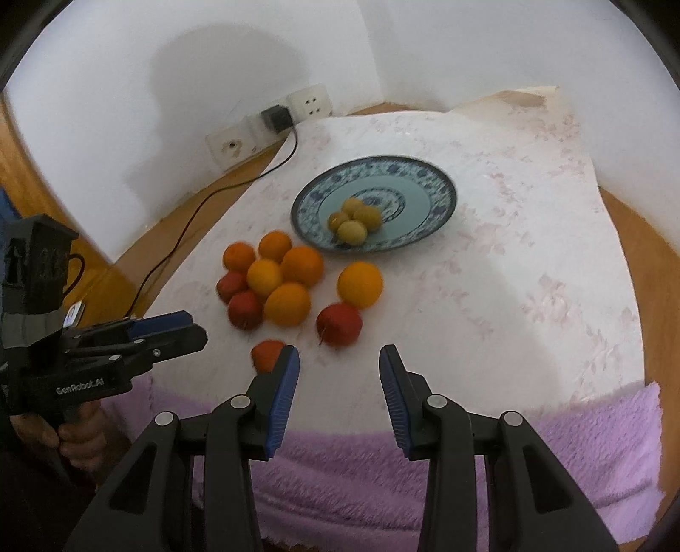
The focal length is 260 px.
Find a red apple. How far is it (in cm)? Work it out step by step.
Position in the image: (338, 322)
Edges: (316, 324), (362, 324)
Apparent size = 362 - 316 = 46 px
True size ≈ 3.1 cm
Depth = focal length * true size / apparent size = 260 * 3.1 / 46 = 17.5 cm
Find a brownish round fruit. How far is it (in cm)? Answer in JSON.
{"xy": [265, 353], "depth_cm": 17.0}
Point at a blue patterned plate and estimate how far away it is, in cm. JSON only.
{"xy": [414, 196], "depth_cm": 26.5}
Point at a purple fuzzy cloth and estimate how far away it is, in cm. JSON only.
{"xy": [338, 493], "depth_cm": 11.4}
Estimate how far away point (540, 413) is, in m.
0.117
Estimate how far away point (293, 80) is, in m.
0.409
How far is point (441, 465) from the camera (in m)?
0.050
